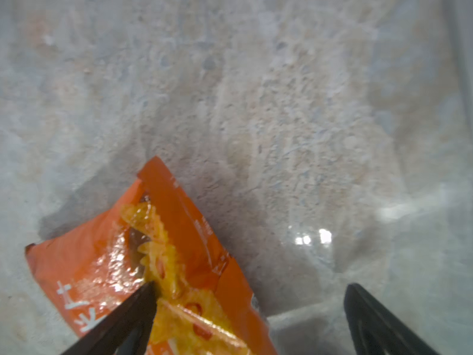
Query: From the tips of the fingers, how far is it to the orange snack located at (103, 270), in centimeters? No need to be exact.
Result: Approximately 7 centimeters
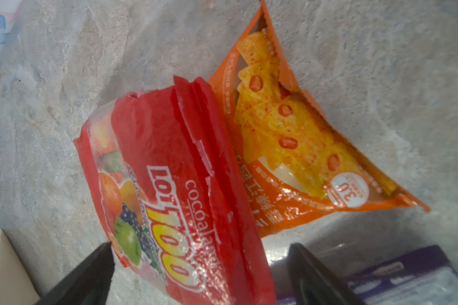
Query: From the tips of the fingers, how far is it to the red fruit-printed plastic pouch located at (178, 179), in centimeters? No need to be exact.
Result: Approximately 4 centimeters
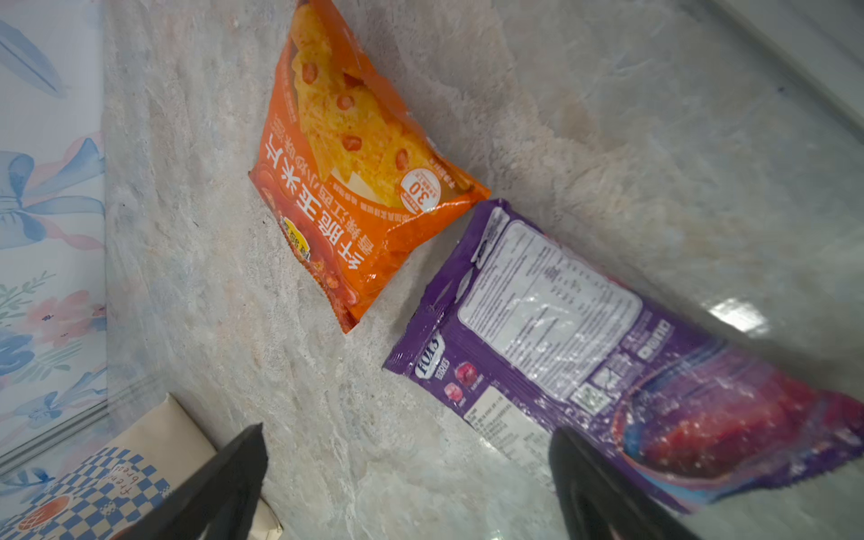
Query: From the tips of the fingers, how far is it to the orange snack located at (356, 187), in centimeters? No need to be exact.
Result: Approximately 11 centimeters
